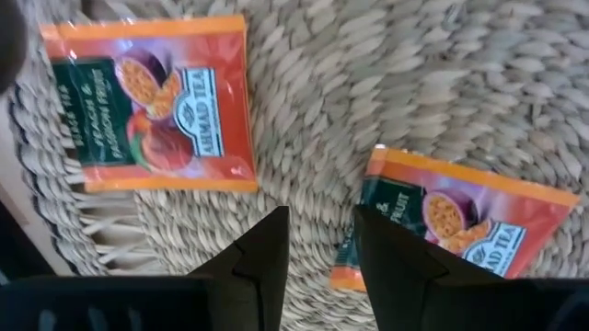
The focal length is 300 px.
Is the peach tea sachet located at (490, 215) inside 16 centimetres of the manipulator's finger tips?
=> Yes
